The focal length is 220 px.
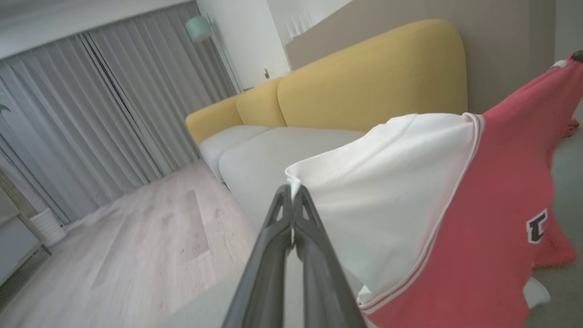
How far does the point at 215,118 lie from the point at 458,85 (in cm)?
241.5

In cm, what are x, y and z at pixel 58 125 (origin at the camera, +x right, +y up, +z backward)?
(-293.0, 61.3, -265.8)

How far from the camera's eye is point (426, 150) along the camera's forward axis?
0.13 metres

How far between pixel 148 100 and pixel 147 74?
1.135 ft

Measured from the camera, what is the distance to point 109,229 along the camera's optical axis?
2.08m

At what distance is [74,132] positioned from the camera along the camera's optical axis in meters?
2.75

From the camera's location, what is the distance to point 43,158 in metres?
2.64

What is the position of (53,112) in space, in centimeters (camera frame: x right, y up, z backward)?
(-296.7, 75.9, -260.9)

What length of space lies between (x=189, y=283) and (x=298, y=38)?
5.576 feet

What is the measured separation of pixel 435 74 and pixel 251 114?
5.975 feet

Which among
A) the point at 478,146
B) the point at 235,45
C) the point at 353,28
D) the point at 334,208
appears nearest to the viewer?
the point at 334,208

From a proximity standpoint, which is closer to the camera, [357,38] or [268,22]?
[357,38]

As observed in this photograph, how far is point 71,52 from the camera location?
2.58 metres

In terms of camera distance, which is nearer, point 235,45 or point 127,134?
point 235,45

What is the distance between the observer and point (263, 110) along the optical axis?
1.95 meters

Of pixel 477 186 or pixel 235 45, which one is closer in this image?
pixel 477 186

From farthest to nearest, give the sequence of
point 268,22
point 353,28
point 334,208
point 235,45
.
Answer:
1. point 235,45
2. point 268,22
3. point 353,28
4. point 334,208

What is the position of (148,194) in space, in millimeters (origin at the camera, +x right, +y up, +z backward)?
(-1751, -253, -2685)

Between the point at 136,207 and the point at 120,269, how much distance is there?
129.3 cm

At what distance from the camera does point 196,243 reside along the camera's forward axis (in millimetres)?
1305

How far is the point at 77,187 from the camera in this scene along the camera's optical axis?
2.86 m

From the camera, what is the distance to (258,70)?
8.026ft

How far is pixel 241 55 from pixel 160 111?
1.46 m
